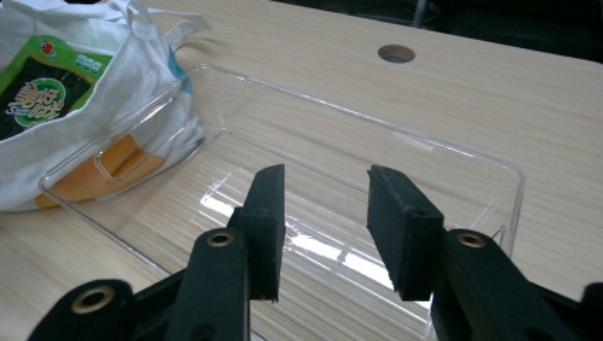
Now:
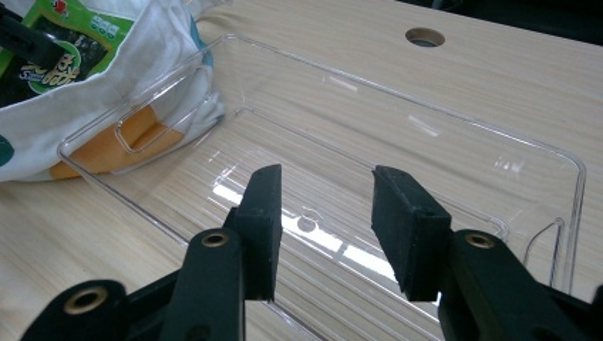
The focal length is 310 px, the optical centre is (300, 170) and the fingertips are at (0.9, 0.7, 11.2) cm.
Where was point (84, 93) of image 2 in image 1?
[64, 128]
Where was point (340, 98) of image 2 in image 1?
[314, 117]
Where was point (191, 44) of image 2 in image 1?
[168, 75]
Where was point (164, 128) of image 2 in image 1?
[145, 154]
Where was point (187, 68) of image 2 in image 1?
[165, 97]
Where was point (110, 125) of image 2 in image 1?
[90, 156]
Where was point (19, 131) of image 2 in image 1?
[4, 166]
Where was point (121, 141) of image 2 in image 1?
[101, 170]
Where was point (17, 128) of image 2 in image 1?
[3, 163]
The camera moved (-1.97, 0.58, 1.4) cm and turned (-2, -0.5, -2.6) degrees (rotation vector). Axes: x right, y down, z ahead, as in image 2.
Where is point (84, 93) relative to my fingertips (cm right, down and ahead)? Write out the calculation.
Same point in image 1: (64, 128)
Lens distortion: small
Without the rotation = (64, 128) rotated by (2, 0.5, 2.6) degrees = (69, 107)
Disparity in x = 69 - 84 = -15 px
Pixels from centre = 69 - 300 = -231 px
Depth = (focal length · move right - pixels from centre · move ahead) / disparity = (310 · (-1.97) - (-231) · 1.4) / (-15) = (-610.7 - (-323.4)) / (-15) = -287.3 / (-15) = 19.2 cm
Right of the camera = (x - centre x) · depth / focal length = (84 - 300) · 19.2 / 310 = -13.4 cm
Down from the camera = (y - centre y) · depth / focal length = (93 - 170) · 19.2 / 310 = -4.8 cm
Offset = (right, down, depth) - fingertips = (-13.4, -4.8, 19.2) - (0.9, 0.7, 11.2) = (-14.3, -5.5, 8.0) cm
Between the fingers? no
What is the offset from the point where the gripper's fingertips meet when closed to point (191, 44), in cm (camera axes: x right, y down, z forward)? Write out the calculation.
Same point in image 1: (168, 75)
Lens distortion: small
Without the rotation = (168, 75) rotated by (2, 0.5, 2.6) degrees = (174, 57)
Disparity in x = 174 - 191 = -17 px
Pixels from centre = 174 - 300 = -126 px
Depth = (focal length · move right - pixels from centre · move ahead) / disparity = (310 · (-1.97) - (-126) · 1.4) / (-17) = (-610.7 - (-176.4)) / (-17) = -434.3 / (-17) = 25.5 cm
Right of the camera = (x - centre x) · depth / focal length = (191 - 300) · 25.5 / 310 = -9.0 cm
Down from the camera = (y - centre y) · depth / focal length = (44 - 170) · 25.5 / 310 = -10.4 cm
Offset = (right, down, depth) - fingertips = (-9.0, -10.4, 25.5) - (0.9, 0.7, 11.2) = (-9.9, -11.1, 14.3) cm
Between the fingers? no
